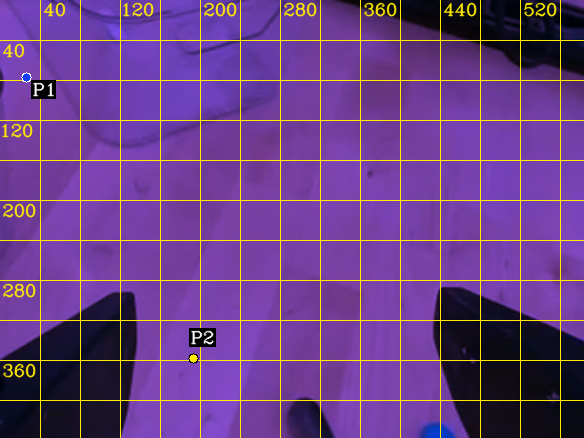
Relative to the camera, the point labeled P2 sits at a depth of 30.0 centimeters.
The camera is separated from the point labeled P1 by 39.2 centimeters.
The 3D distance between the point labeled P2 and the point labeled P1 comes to 23.7 centimeters.
